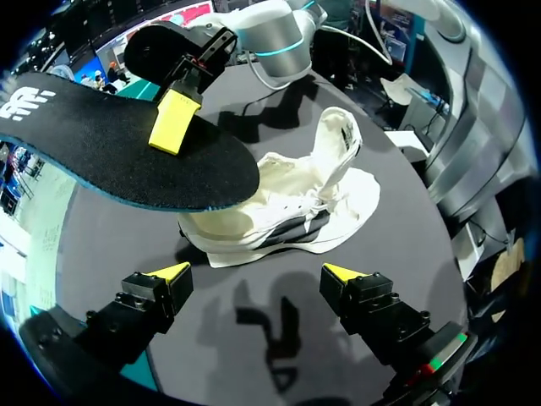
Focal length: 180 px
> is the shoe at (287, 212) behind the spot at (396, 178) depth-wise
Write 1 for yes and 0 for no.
0
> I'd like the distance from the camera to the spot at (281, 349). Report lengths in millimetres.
178
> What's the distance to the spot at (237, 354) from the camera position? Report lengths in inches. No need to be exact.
7
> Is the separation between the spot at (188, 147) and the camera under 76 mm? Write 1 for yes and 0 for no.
0
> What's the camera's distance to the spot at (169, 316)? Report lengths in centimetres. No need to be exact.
6
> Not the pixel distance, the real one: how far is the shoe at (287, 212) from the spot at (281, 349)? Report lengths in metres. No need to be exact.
0.19
